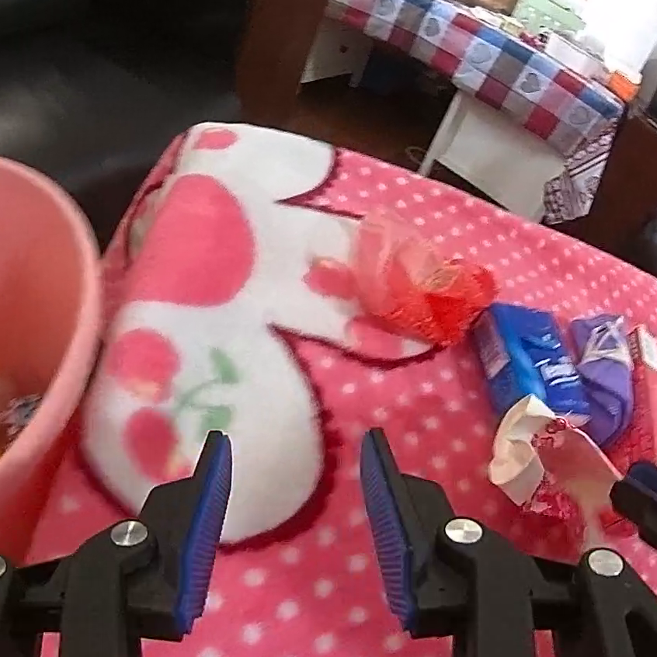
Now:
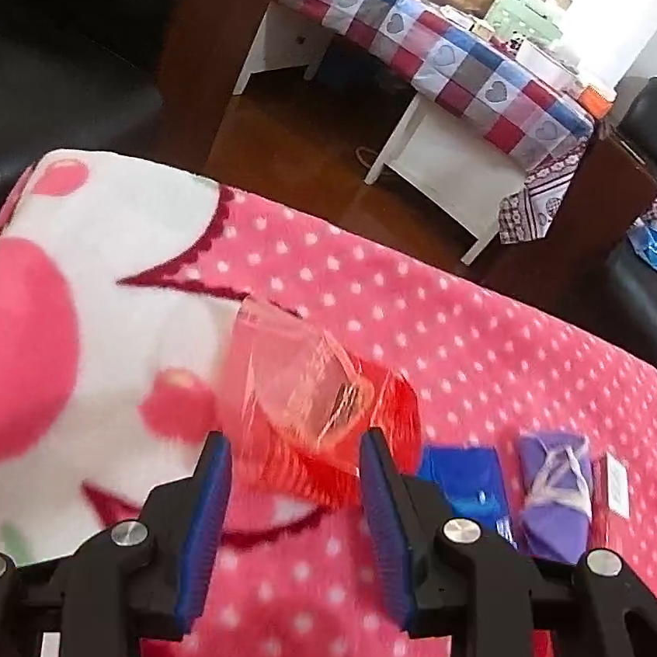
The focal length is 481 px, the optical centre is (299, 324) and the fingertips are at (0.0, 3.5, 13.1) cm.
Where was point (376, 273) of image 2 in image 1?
[450, 205]
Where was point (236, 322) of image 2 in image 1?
[361, 229]
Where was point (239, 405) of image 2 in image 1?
[374, 275]
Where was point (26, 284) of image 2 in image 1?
[210, 200]
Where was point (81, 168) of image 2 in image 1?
[229, 133]
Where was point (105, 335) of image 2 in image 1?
[271, 233]
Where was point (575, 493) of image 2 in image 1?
[617, 350]
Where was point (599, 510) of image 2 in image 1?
[638, 364]
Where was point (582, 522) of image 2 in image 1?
[625, 370]
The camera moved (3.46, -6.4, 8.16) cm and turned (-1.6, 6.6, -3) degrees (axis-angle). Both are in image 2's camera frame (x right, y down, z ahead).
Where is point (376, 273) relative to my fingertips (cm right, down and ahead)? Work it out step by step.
In image 1: (450, 205)
Lens distortion: too large to triangulate
Depth by eye ≈ 25.9 cm
Right of the camera = (x − centre x) × depth / focal length = (376 − 299) × 25.9 / 481 = 4.1 cm
Down from the camera = (y − centre y) × depth / focal length = (273 − 324) × 25.9 / 481 = -2.7 cm
Offset = (right, down, depth) − fingertips = (4.1, -2.7, 25.9) − (0.0, 3.5, 13.1) = (4.1, -6.2, 12.8) cm
Between the fingers? no
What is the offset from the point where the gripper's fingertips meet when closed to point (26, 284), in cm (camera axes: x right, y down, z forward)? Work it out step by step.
In image 1: (210, 200)
Lens distortion: too large to triangulate
Depth by eye ≈ 17.1 cm
Right of the camera ≈ -11.0 cm
Down from the camera ≈ -1.6 cm
Offset = (right, down, depth) − fingertips = (-11.0, -1.6, 17.1) − (0.0, 3.5, 13.1) = (-11.0, -5.1, 4.0) cm
Between the fingers? no
